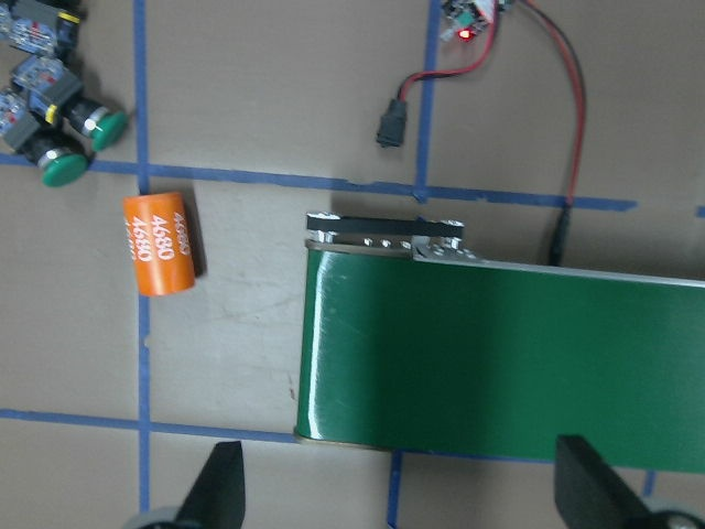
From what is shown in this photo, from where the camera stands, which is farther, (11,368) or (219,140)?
(11,368)

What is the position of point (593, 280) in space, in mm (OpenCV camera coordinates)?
(176, 10, 378)

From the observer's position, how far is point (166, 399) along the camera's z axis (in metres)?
0.479

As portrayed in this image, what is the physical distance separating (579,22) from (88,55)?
0.407m

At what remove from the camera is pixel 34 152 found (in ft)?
1.365

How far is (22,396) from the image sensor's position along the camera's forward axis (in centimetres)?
48.1

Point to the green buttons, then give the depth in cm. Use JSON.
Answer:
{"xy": [64, 170], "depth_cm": 42.1}

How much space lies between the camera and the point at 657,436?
399 mm

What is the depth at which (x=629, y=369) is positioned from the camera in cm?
39.0

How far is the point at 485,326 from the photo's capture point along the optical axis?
384 mm

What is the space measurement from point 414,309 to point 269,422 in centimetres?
19.7

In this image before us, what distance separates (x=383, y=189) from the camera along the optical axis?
438mm

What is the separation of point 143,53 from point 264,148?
126mm

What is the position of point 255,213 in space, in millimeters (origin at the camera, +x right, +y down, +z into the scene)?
(-88, -47, 446)

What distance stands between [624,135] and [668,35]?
0.275 ft

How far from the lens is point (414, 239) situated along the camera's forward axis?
40.3 centimetres

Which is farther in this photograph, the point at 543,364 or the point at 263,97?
the point at 263,97
